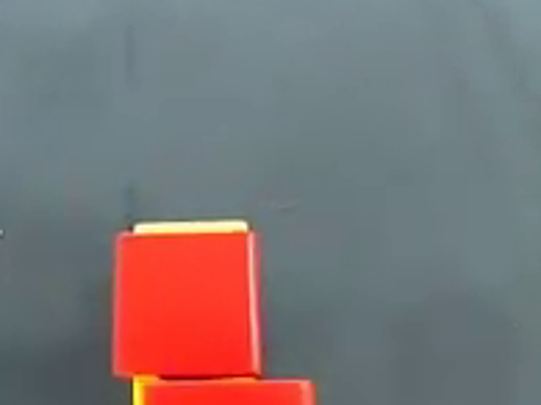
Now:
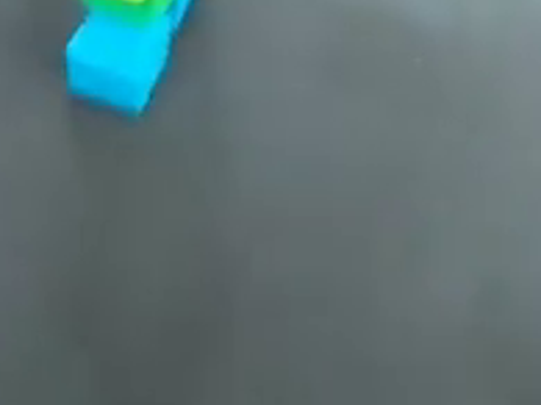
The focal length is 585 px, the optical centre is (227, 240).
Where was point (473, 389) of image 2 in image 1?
out of view
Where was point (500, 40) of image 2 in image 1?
out of view
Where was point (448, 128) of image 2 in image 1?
[537, 401]
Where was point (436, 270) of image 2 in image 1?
out of view
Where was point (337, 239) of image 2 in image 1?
out of view
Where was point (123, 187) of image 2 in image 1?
out of view
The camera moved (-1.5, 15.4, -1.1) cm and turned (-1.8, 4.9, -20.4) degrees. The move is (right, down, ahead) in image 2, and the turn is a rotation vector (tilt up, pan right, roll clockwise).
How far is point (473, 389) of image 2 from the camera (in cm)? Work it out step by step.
In image 1: out of view, so can't triangulate
Depth ≈ 22.0 cm
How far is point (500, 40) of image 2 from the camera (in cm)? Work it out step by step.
In image 1: out of view, so can't triangulate
Depth ≈ 26.9 cm
